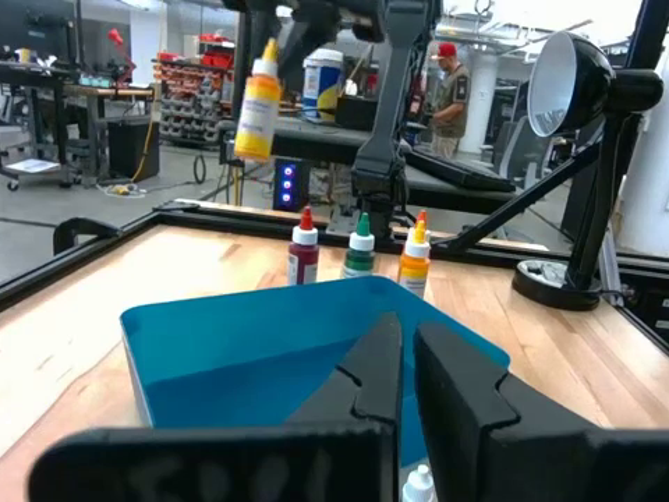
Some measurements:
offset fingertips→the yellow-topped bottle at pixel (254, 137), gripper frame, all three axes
Left: 0.126 m / up: 0.014 m / forward: 0.355 m

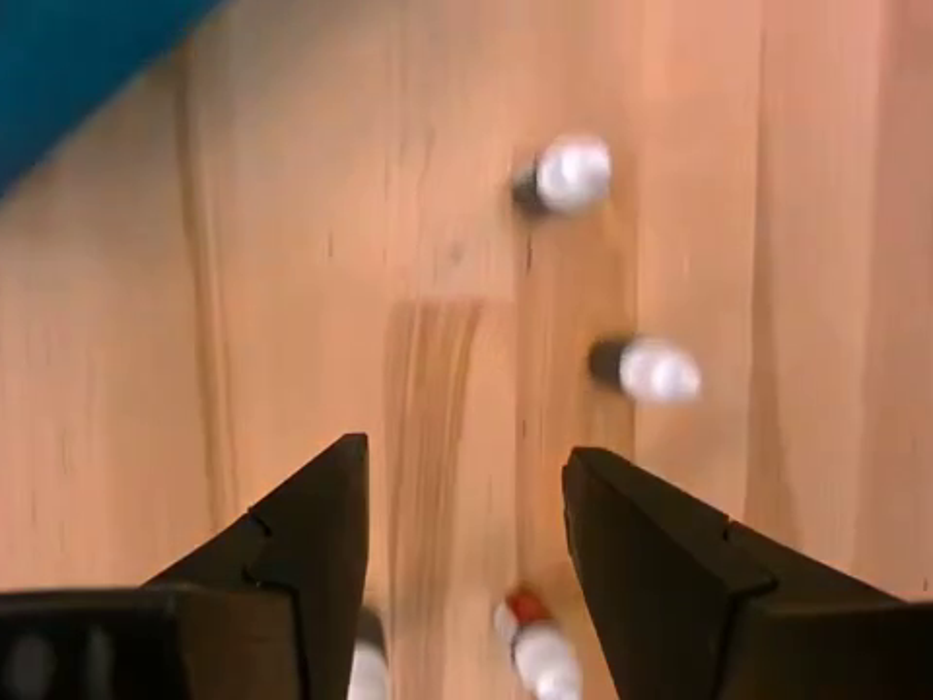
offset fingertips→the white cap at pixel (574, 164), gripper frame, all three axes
Right: 0.030 m / up: 0.047 m / forward: 0.073 m

